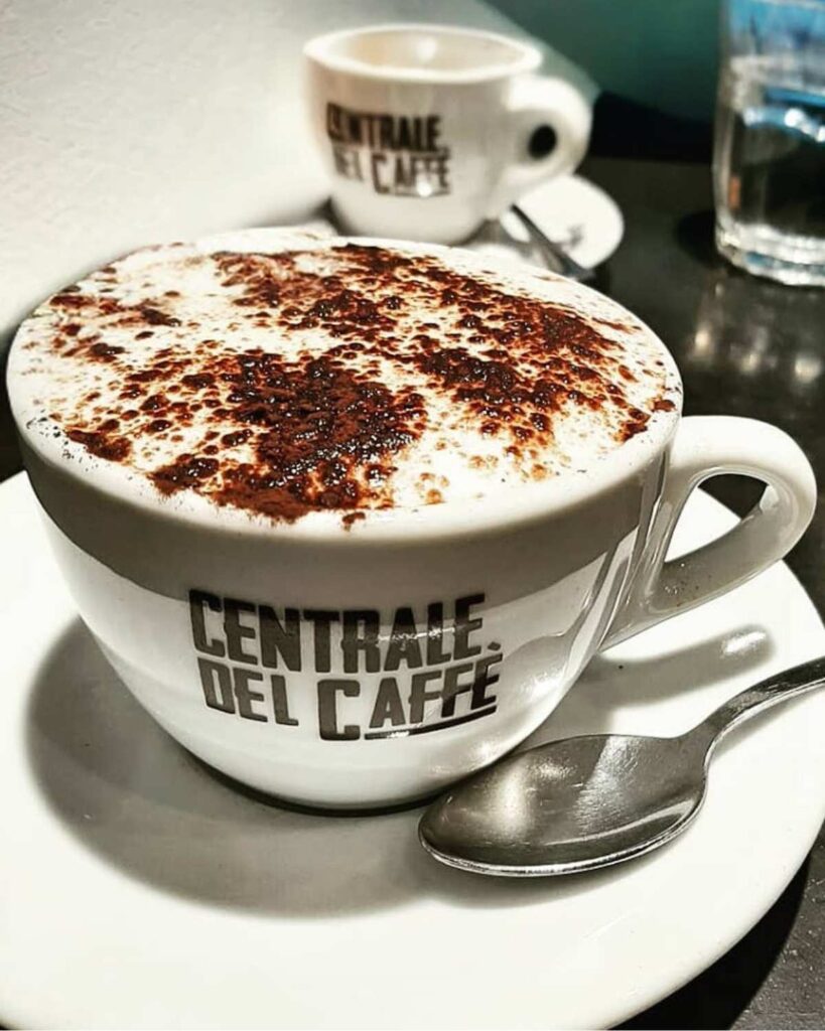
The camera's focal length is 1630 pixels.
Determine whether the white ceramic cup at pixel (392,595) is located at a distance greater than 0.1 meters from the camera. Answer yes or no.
Yes.
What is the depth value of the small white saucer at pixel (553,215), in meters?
About 0.491 meters.
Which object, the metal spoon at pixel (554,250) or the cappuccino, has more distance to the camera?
The metal spoon.
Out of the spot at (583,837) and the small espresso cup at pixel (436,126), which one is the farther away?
The small espresso cup at pixel (436,126).
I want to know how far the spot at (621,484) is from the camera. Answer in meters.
About 0.244 meters.
